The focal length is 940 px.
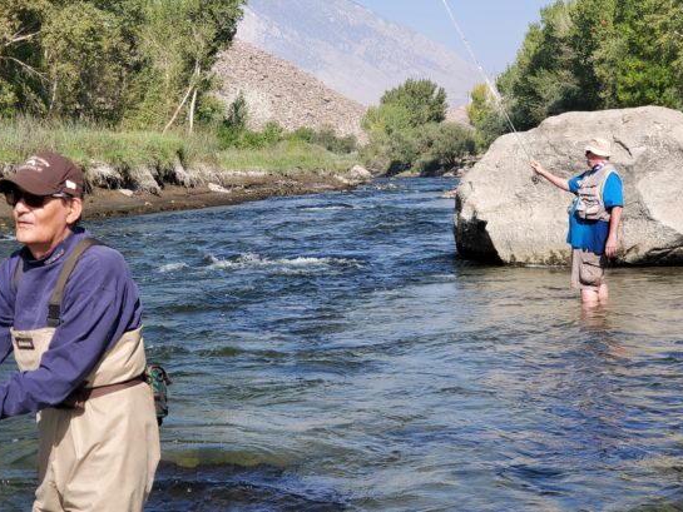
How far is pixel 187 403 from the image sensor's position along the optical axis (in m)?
6.57

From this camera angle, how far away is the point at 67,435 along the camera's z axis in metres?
3.14

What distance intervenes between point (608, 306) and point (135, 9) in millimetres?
42969

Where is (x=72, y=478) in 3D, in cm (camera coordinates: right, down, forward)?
(-90, 75, 314)

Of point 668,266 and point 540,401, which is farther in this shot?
point 668,266

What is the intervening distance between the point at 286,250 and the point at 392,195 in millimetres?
22732

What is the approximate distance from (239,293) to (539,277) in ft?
12.5

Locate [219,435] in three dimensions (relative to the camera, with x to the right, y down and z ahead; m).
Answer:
(-0.75, 1.10, 5.76)

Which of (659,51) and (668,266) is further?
(659,51)

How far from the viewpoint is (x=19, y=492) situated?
482cm

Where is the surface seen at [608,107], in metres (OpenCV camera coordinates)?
(17.52, -9.79, 62.34)

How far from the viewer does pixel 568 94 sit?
6986cm

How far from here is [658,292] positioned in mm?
10351

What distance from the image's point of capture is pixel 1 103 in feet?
116

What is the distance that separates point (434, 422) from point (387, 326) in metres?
3.46

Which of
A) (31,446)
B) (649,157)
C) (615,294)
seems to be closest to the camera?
(31,446)

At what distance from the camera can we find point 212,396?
678 cm

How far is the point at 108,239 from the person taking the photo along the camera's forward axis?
1962 cm

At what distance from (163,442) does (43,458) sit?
236cm

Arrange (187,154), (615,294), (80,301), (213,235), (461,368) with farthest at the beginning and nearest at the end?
(187,154), (213,235), (615,294), (461,368), (80,301)

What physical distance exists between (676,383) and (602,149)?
2806mm

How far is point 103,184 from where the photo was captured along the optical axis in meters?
29.1

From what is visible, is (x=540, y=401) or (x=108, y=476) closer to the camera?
(x=108, y=476)
